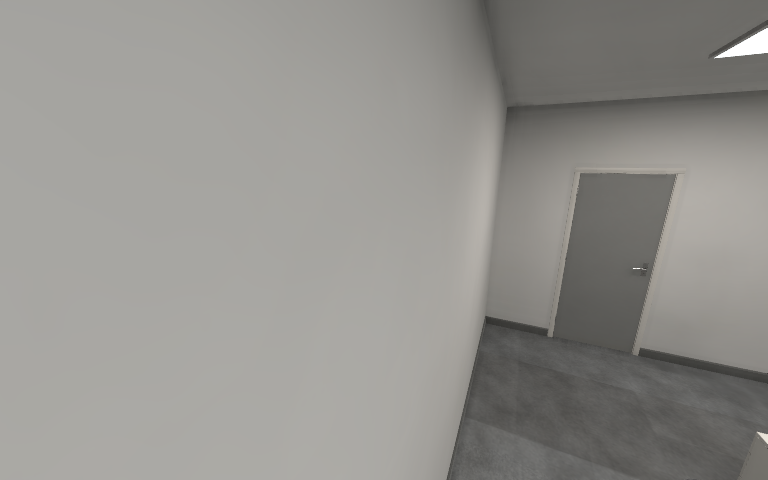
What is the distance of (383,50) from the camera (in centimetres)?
44.8

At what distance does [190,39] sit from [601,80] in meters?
2.944

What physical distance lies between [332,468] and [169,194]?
462 mm

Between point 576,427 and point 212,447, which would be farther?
point 576,427

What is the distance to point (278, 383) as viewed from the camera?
0.314m

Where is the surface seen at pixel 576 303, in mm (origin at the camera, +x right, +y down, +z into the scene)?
(2270, 749, 3431)

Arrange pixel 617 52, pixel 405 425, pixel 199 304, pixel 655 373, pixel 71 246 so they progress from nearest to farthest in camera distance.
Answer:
1. pixel 71 246
2. pixel 199 304
3. pixel 405 425
4. pixel 617 52
5. pixel 655 373

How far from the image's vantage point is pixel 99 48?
15.6 centimetres

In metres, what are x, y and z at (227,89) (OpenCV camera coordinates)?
(-0.120, -0.116, 0.224)

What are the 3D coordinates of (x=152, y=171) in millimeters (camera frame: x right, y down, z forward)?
(-147, -43, 184)

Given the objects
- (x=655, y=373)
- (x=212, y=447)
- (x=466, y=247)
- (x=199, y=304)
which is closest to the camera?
(x=199, y=304)

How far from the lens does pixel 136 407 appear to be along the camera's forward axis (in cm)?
19.1

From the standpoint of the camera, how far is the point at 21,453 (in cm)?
14.6

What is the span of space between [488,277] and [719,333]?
2256mm

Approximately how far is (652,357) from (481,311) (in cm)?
199.5

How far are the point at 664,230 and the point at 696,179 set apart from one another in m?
0.528

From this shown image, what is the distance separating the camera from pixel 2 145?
0.427 ft

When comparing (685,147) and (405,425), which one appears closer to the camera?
(405,425)

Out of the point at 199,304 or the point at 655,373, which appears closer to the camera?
the point at 199,304

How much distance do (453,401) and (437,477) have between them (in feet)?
1.265

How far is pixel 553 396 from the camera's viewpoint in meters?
2.682

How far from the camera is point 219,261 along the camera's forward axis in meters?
0.234

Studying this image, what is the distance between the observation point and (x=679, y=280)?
9.798 ft
